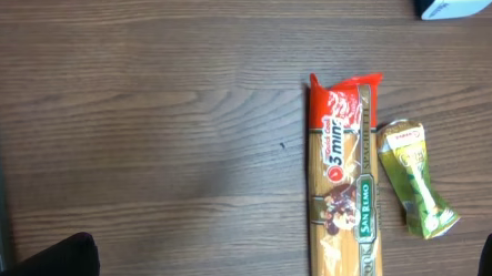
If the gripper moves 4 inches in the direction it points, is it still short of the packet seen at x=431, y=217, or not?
yes
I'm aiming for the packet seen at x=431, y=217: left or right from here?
right
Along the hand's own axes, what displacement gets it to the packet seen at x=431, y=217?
right by 6.5 inches, down by 7.6 inches, forward by 9.6 inches
